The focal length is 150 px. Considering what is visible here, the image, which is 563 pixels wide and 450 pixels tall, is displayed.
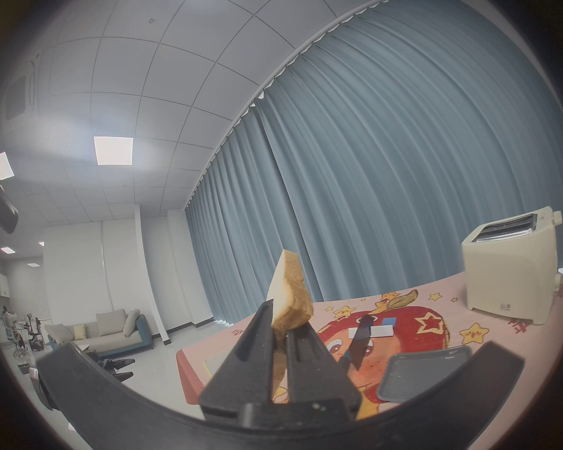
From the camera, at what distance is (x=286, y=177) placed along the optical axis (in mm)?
1320

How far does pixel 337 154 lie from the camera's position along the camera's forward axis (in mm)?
1031

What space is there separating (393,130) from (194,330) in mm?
4288

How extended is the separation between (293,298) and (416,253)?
1.071 meters

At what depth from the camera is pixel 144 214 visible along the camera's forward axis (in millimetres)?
2974

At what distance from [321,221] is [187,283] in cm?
337.9

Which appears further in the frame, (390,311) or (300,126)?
(300,126)

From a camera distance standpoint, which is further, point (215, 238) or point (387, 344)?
point (215, 238)

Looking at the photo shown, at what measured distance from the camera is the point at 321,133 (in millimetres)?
1093

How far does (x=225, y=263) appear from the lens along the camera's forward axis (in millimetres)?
2261

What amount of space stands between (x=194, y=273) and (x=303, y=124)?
3611 millimetres

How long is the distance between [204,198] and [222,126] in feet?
4.490

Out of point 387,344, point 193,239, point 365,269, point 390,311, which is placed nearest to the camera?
point 387,344

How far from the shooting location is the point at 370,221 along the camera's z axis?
92.7cm

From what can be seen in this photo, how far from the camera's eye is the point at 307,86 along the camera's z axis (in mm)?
1109

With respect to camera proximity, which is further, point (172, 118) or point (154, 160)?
point (154, 160)

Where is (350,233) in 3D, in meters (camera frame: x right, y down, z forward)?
(0.502, 0.065, 1.047)

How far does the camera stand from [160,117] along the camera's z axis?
1.280 metres

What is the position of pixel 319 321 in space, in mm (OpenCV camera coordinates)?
(135, 345, 476)

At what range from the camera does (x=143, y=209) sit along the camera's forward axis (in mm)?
2774

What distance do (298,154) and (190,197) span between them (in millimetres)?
3010

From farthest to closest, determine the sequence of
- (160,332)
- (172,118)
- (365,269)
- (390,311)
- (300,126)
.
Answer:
(160,332), (172,118), (300,126), (365,269), (390,311)

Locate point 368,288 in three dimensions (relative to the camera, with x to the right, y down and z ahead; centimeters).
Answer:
(62.6, 45.9, 95.7)
